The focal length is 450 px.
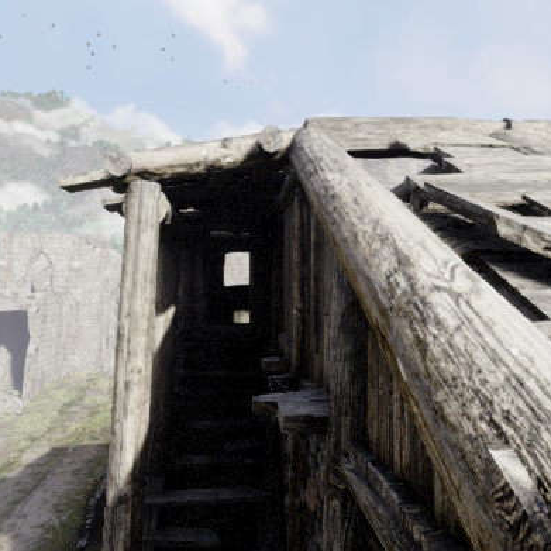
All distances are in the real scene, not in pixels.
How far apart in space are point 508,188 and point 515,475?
3178 millimetres

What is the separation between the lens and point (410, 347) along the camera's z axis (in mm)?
1793

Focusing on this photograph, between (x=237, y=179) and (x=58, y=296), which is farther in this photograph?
(x=58, y=296)

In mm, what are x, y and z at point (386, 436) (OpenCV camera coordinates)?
(620, 884, 2513)

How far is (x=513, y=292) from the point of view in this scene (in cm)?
208

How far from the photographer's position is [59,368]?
34.1 meters

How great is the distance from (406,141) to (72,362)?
114 ft

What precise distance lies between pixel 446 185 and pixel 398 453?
2364mm

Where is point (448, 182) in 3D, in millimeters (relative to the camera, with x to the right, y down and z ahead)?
(1510, -815, 3845)

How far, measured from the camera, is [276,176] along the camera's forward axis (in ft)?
26.1

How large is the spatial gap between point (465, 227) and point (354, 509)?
6.25 feet

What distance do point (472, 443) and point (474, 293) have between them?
0.64 m

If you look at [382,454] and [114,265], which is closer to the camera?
[382,454]

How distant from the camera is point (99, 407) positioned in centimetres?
2772

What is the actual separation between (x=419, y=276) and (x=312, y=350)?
10.1ft

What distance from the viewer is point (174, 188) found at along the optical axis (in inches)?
303

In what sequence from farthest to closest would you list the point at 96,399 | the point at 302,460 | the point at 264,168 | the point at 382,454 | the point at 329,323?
the point at 96,399
the point at 264,168
the point at 302,460
the point at 329,323
the point at 382,454

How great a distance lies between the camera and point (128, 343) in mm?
5426

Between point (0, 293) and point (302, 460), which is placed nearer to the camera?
point (302, 460)

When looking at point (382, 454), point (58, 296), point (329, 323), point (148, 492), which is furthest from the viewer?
point (58, 296)

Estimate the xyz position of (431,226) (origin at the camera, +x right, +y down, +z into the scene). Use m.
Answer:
(0.96, -0.31, 2.71)

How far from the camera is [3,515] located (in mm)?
16982

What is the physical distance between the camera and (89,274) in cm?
3520
